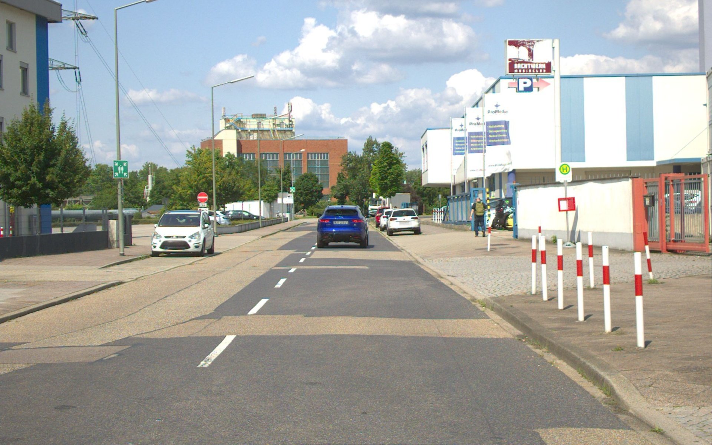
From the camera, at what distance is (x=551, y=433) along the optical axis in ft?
29.9

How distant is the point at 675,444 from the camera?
347 inches

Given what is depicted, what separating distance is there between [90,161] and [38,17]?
18169 millimetres

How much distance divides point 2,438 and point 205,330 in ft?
27.6

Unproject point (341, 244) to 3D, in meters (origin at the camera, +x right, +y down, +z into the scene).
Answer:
(-0.45, 0.99, 48.41)

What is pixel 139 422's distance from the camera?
965cm

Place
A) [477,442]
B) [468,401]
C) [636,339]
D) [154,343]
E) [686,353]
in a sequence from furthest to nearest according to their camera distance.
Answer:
[154,343] > [636,339] > [686,353] > [468,401] > [477,442]

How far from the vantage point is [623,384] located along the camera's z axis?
10.8m

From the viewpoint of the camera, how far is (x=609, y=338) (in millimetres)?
14416

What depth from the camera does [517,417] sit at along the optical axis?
9.73 meters

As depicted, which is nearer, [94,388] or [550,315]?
[94,388]

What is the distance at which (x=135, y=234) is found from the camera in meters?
42.6

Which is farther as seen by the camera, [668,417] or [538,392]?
[538,392]

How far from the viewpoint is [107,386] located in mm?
11625

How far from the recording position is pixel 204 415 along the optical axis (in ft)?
32.6

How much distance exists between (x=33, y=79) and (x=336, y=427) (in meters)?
58.8

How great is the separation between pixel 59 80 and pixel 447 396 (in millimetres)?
60997

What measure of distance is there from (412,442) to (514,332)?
8.28 meters

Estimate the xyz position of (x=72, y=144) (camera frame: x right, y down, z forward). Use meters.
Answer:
(-10.95, -2.85, 49.54)

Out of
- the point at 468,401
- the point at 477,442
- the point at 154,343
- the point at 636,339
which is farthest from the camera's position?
the point at 154,343

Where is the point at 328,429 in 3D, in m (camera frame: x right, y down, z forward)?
(-0.19, 1.52, 9.20)

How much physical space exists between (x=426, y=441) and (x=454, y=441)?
19cm

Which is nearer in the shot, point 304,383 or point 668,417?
point 668,417
